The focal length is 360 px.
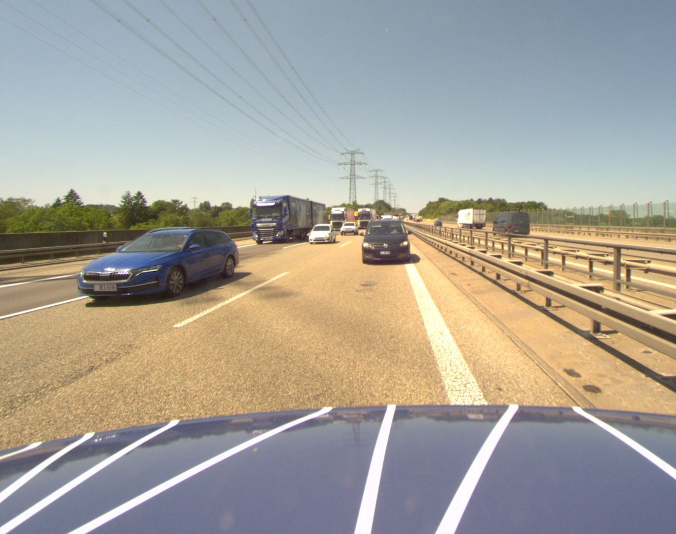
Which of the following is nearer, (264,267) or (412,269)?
(412,269)

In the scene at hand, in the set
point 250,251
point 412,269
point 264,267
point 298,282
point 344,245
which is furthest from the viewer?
point 344,245

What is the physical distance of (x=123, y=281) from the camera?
25.8ft

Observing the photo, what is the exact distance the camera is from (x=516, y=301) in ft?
20.8

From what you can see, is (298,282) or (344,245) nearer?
(298,282)

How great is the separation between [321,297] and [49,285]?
30.1 feet

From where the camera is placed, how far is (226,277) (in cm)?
1099

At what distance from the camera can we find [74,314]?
8.17m

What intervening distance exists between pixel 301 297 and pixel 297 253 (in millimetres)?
12358

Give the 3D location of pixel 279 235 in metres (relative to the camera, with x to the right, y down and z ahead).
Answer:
(-4.37, -2.57, 29.12)

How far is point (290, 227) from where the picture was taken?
30818mm

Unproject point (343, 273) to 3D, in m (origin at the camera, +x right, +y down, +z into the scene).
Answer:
(0.25, 0.19, 11.84)

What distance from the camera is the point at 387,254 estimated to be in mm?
12288

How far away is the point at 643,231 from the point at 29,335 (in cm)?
4111

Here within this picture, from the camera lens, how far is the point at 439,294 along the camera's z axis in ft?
25.9

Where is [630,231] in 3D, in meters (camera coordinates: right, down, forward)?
(27.59, -3.15, 30.20)

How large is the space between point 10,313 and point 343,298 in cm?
679

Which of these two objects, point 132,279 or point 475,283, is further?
point 475,283

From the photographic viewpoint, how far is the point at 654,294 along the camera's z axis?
657 centimetres

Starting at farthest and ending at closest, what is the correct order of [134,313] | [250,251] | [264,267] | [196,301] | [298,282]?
[250,251] → [264,267] → [298,282] → [196,301] → [134,313]

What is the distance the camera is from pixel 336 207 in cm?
6346

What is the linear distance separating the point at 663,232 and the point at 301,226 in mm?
32214

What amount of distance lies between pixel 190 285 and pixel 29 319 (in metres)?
2.78
